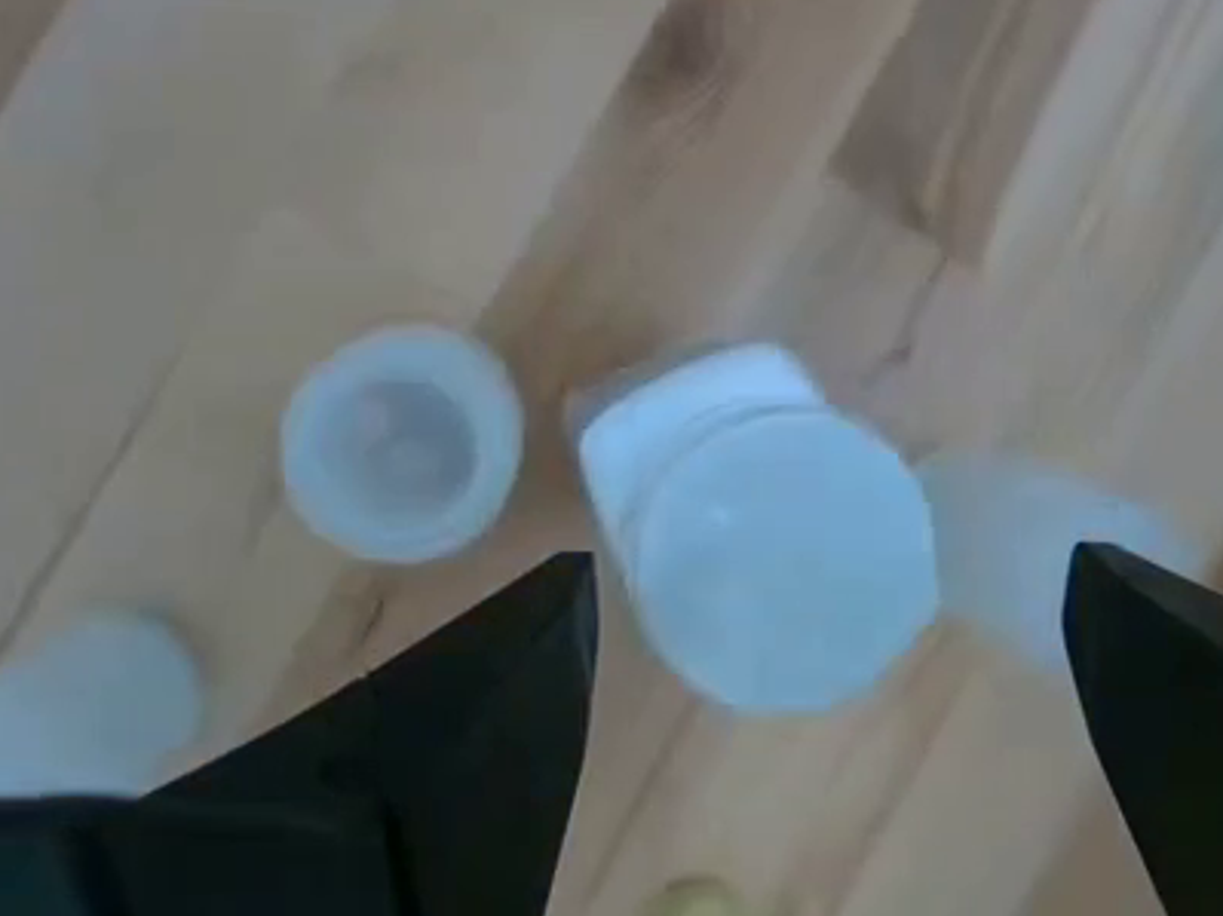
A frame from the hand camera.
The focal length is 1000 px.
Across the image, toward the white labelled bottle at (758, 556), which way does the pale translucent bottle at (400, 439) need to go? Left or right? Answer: right
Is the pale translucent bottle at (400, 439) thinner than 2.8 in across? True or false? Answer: true
